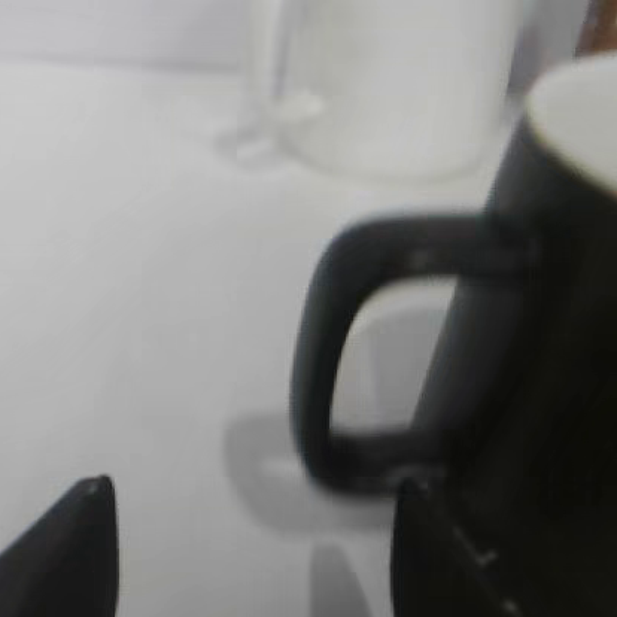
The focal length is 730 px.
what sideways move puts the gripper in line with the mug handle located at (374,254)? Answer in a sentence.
The lateral move that lines the hand up with the mug handle located at (374,254) is 18 millimetres to the right.
